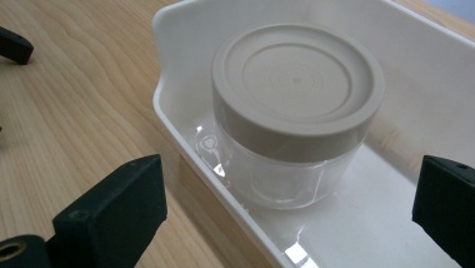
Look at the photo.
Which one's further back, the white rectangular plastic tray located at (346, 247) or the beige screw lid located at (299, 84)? The white rectangular plastic tray
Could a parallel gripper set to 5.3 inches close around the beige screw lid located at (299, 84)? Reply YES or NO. YES
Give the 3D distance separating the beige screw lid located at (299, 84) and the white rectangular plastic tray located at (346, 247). 104 millimeters
